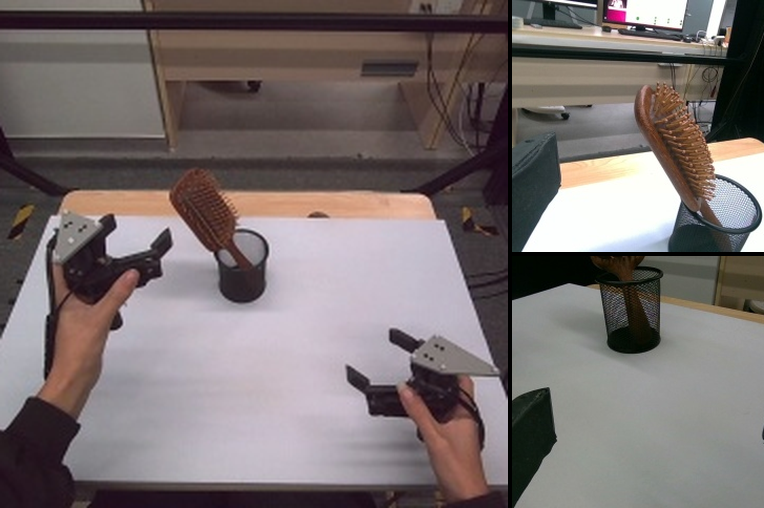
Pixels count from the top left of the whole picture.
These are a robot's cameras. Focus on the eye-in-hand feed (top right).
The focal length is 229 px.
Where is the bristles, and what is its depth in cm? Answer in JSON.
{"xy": [685, 142], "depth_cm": 19.7}
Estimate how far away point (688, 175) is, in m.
0.20
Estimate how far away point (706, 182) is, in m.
0.21
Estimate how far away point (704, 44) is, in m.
1.59
